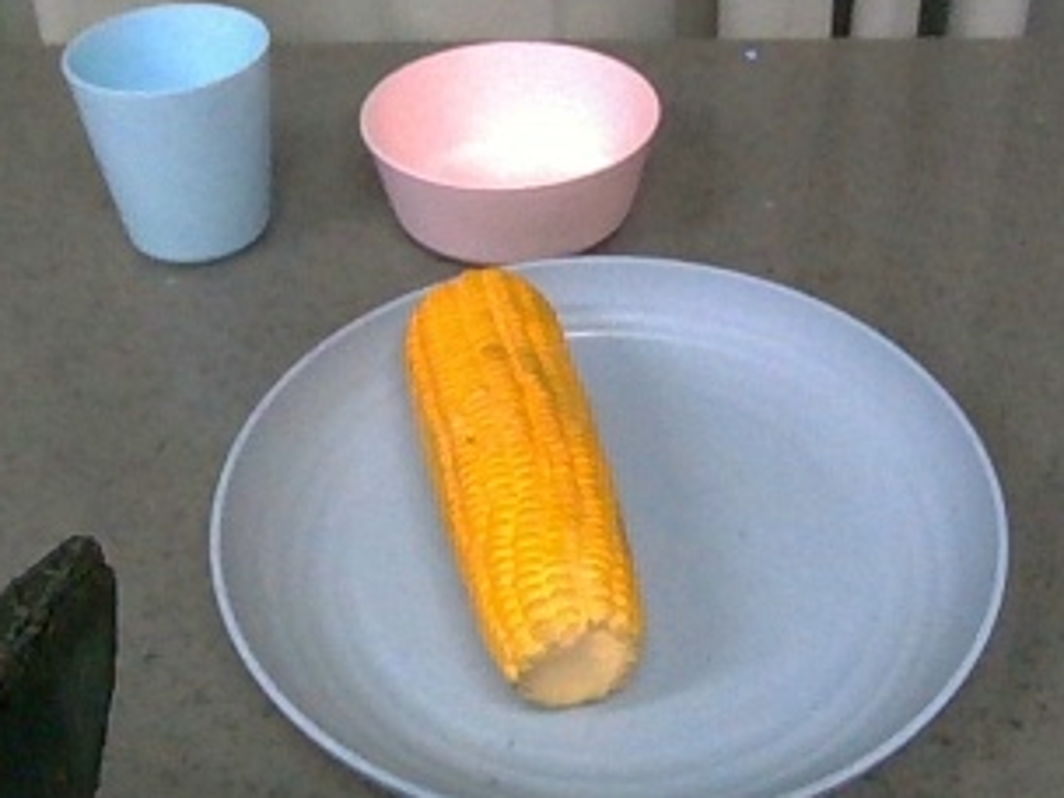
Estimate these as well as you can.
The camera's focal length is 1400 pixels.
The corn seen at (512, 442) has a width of 4.6 cm.
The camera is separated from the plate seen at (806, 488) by 42.8 cm.
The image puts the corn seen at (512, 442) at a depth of 38.0 cm.
